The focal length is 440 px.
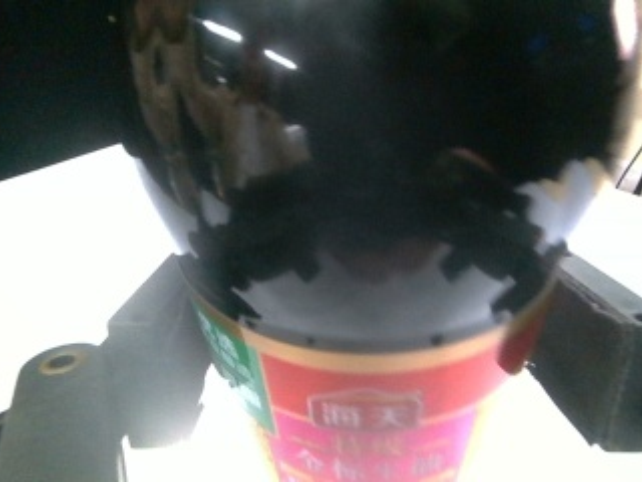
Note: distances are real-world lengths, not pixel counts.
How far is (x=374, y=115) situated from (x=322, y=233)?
0.012 metres

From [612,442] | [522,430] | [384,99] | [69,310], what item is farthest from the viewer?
[69,310]

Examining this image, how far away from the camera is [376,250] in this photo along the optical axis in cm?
4.3

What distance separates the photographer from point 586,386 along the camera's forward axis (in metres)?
0.075

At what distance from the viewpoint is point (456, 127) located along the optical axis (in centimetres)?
3.8

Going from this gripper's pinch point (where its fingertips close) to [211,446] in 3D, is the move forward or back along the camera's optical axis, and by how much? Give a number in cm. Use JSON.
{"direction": "forward", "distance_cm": 6.8}

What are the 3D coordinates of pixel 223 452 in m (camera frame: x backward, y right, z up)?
(-0.177, -0.039, -0.086)

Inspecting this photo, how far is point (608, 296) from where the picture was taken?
0.239ft

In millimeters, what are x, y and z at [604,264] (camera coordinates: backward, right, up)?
(-253, 167, -14)

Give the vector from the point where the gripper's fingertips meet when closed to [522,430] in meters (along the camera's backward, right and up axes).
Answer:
(-0.063, 0.071, -0.071)

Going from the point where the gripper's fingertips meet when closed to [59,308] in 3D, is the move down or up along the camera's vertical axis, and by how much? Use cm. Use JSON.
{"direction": "down", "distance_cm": 3.2}

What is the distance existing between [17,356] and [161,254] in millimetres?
97

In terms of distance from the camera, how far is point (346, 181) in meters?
0.040

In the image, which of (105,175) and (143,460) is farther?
(105,175)

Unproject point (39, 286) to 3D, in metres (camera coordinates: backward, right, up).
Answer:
(-0.270, -0.174, -0.028)

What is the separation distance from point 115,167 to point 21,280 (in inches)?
6.16

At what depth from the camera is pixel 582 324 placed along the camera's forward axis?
0.247ft

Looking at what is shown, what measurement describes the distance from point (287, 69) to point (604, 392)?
0.072 m

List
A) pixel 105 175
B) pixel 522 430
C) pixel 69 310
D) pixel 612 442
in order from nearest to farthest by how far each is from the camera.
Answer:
pixel 612 442 → pixel 522 430 → pixel 69 310 → pixel 105 175

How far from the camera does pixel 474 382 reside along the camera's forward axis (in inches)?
2.35

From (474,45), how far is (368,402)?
4.4 centimetres

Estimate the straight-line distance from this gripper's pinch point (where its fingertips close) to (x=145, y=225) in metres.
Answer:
0.249

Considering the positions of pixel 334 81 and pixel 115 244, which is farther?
pixel 115 244

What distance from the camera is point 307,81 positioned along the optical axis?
0.125 ft

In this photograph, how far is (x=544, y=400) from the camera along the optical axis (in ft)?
0.608

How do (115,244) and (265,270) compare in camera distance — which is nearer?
(265,270)
